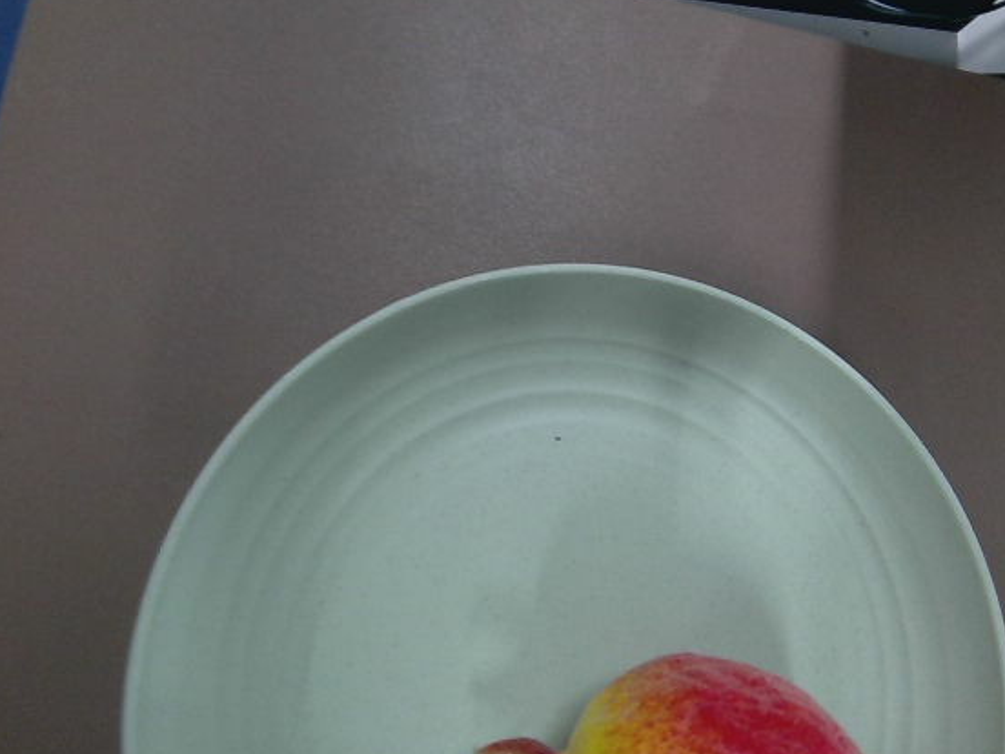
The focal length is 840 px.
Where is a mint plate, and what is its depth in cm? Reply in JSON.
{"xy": [479, 547], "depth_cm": 23.9}
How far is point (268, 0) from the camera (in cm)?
25.6
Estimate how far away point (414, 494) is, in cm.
23.7
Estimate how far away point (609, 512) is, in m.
0.246
